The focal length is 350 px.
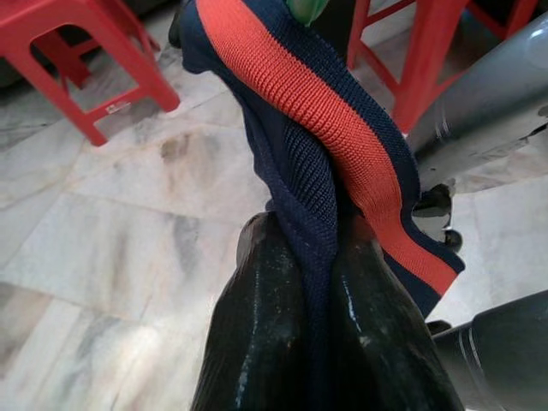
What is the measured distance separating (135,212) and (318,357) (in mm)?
1049

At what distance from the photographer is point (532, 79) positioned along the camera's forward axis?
0.255 meters

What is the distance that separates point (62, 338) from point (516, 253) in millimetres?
1179

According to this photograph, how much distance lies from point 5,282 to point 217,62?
1259 millimetres

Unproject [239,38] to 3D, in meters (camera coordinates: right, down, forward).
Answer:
(-0.008, -0.034, 0.071)

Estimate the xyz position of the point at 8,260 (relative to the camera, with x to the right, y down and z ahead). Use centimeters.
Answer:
(-81.8, 17.3, 104.5)

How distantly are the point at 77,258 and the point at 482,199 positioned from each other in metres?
1.125

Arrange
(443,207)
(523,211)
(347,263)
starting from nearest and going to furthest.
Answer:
(347,263)
(443,207)
(523,211)

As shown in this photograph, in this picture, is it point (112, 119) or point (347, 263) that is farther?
point (112, 119)

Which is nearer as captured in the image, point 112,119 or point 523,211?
point 523,211

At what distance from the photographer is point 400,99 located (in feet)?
3.002

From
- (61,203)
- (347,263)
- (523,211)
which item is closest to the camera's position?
(347,263)

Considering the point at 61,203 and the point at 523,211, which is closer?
the point at 523,211

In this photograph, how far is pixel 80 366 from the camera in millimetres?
892

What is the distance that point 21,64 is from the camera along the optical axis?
890mm

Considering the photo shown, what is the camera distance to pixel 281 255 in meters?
0.066

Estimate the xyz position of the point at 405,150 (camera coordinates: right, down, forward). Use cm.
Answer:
(3.1, -1.3, 8.4)

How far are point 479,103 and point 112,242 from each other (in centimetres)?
97.8

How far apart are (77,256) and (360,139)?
112.0 centimetres

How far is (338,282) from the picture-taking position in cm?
6.2

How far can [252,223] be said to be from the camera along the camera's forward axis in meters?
0.081

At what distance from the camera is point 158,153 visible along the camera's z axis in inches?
42.59

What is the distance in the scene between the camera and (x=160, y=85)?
3.491 ft
